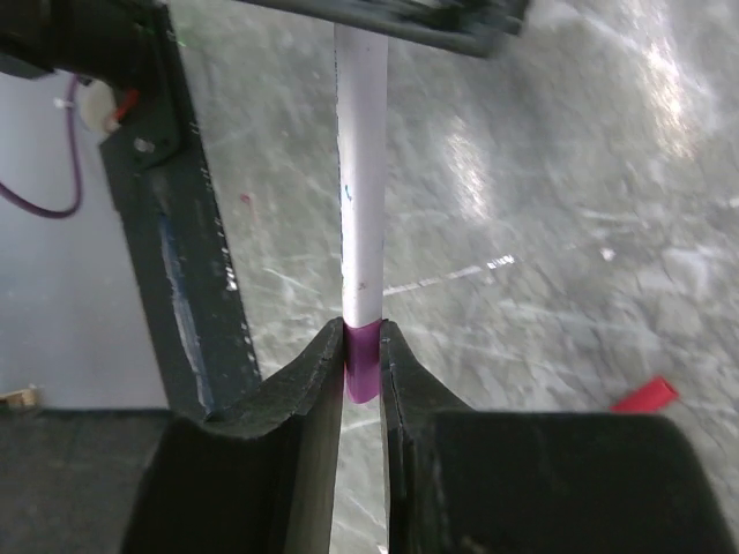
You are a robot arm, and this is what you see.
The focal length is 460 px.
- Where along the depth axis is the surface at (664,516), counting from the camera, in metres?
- 0.029 m
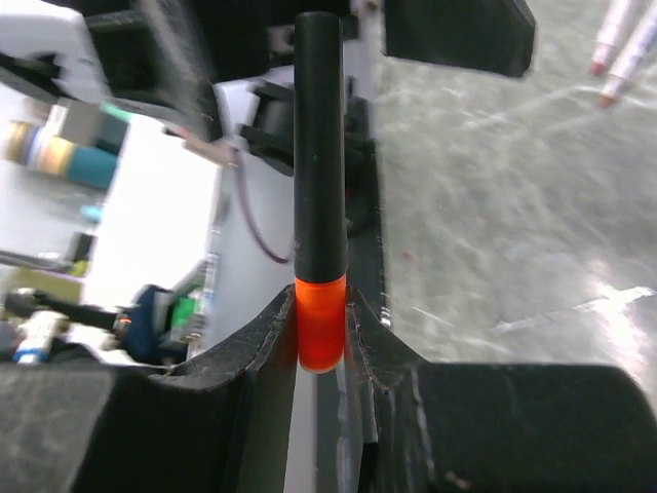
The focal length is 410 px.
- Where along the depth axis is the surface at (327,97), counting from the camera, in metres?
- 0.111 m
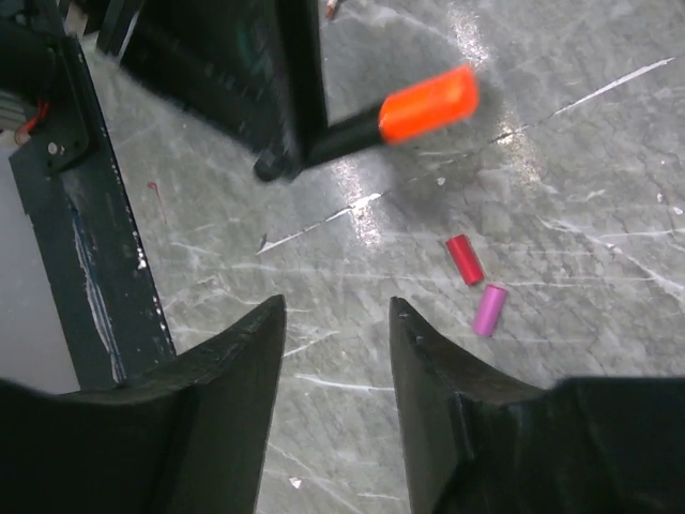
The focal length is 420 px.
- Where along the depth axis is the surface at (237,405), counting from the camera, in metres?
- 0.094 m
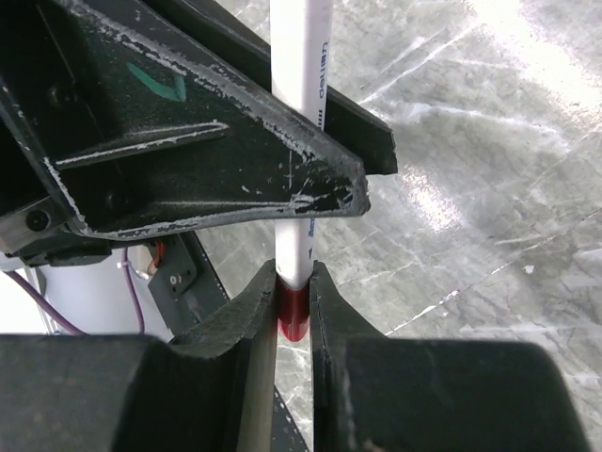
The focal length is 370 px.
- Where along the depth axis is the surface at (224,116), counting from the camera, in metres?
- 0.085 m
